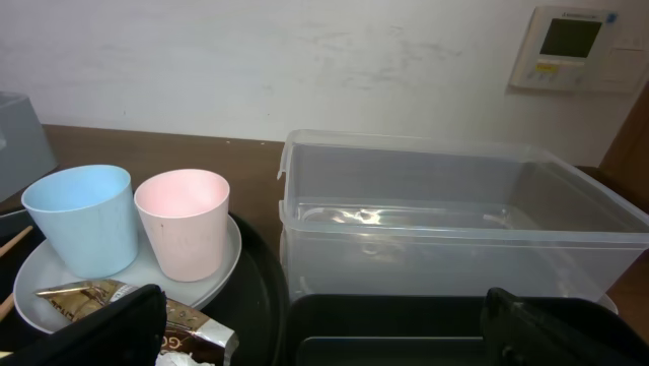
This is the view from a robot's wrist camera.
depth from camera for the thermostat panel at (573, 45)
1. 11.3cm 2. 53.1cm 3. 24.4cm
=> 2
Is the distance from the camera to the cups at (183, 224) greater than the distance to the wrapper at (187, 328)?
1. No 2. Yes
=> 2
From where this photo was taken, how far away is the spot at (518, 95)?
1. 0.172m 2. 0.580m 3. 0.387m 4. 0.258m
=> 2
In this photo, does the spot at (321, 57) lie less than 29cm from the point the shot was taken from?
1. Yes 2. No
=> 2
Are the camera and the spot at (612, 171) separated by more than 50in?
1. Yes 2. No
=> 2
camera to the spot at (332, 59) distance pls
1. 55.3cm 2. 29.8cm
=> 1
